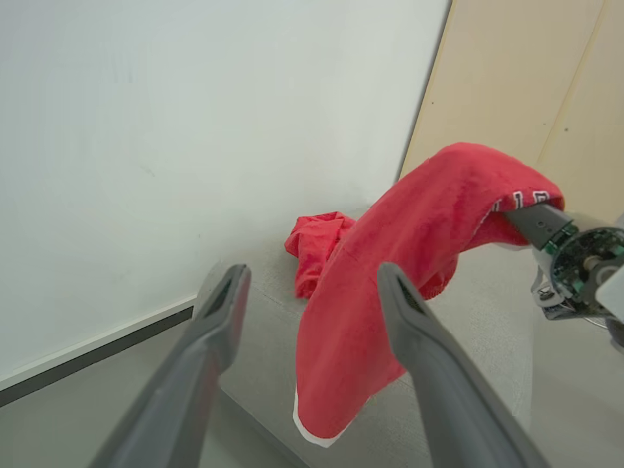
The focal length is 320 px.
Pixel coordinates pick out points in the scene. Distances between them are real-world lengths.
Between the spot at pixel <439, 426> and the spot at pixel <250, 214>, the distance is 886 mm.
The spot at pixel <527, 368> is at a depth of 462 mm.
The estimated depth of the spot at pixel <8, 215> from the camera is 466 mm.
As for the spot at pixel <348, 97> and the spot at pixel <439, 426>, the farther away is the spot at pixel <348, 97>.
